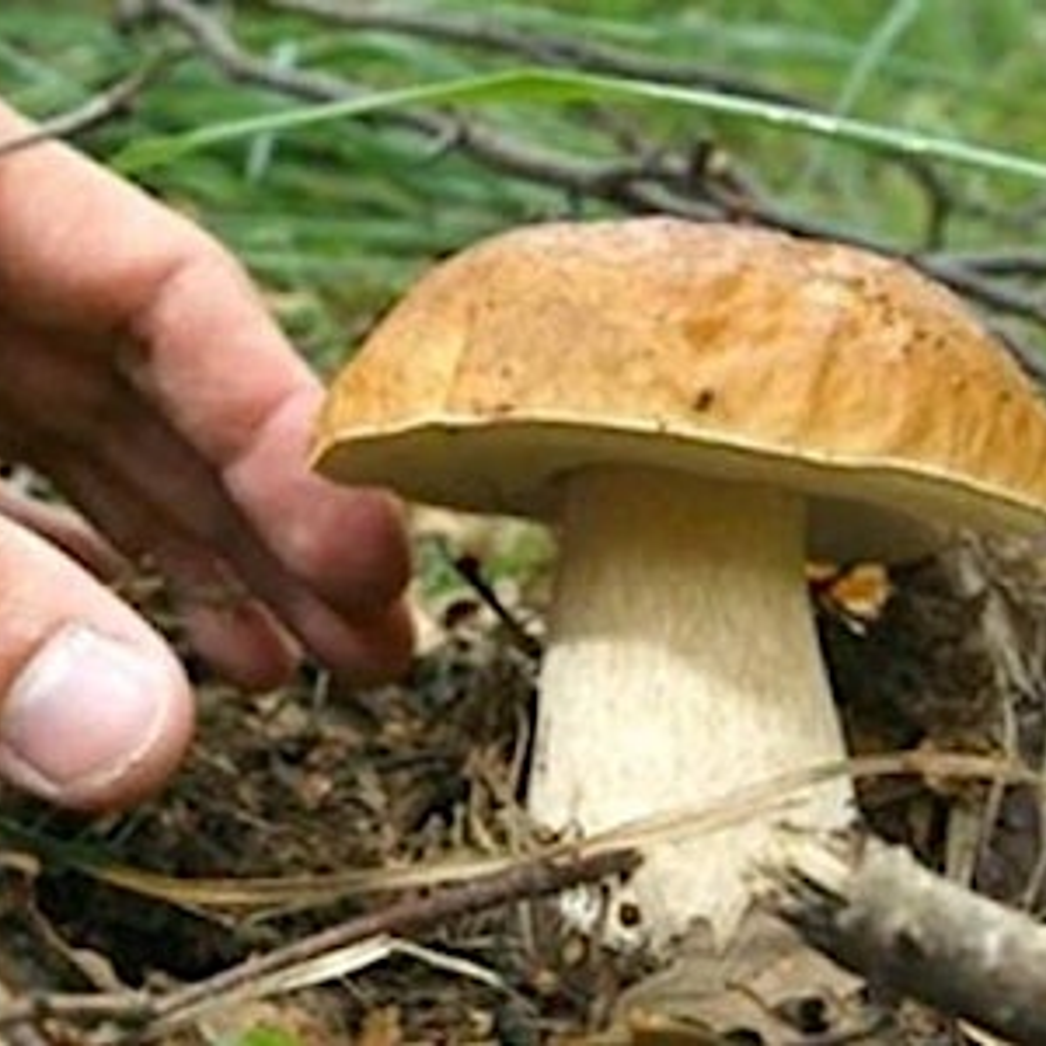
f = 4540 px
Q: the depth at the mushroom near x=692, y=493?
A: It's about 60.0 centimetres away.
